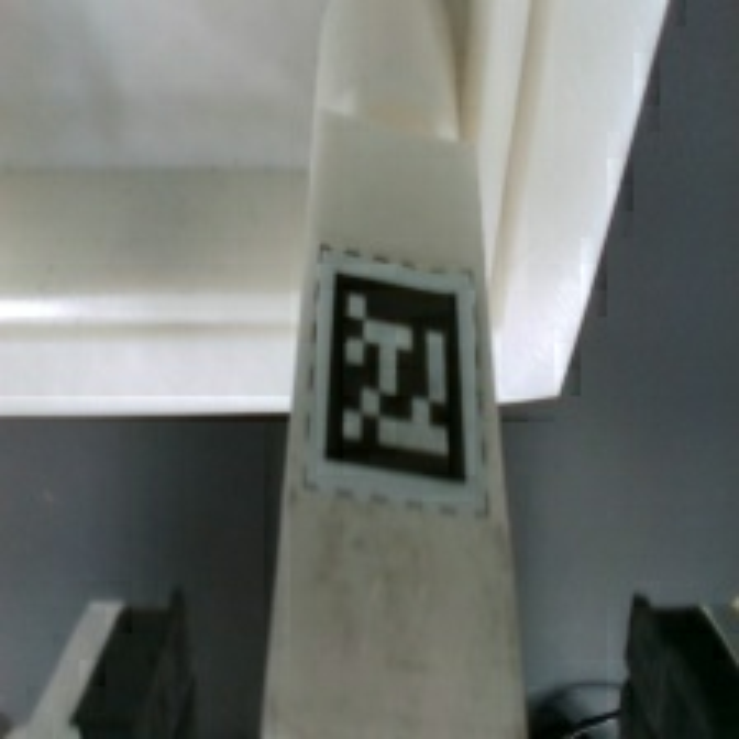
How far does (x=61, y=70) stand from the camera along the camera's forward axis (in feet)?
0.421

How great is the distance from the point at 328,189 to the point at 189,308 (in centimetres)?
5.7

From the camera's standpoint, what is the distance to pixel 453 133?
106 millimetres

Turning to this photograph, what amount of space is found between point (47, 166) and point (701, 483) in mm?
248

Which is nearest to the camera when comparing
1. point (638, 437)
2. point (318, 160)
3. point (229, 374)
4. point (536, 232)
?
point (318, 160)

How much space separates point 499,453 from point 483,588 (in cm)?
1.2

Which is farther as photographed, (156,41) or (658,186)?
(658,186)

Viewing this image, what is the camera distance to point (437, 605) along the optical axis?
0.065 metres

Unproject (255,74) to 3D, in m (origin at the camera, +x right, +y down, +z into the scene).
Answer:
(-0.029, -0.040, 0.128)

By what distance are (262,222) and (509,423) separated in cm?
11.1

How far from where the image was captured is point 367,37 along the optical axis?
10.6 cm

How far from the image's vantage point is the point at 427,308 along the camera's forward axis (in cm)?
8.2

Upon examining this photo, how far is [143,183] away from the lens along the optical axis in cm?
14.1

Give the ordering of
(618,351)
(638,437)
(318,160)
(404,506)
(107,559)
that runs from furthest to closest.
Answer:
(107,559) > (638,437) > (618,351) > (318,160) > (404,506)

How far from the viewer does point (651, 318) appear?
0.569ft

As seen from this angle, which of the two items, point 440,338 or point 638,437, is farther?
point 638,437

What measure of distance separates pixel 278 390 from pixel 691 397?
0.153m

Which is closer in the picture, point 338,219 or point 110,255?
point 338,219

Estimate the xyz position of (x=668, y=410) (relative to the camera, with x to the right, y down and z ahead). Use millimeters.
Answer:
(111, 10, 198)

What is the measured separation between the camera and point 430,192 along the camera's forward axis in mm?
91

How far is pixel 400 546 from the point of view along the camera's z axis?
67 millimetres

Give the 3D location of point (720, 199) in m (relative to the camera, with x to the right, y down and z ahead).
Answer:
(0.099, -0.026, 0.150)
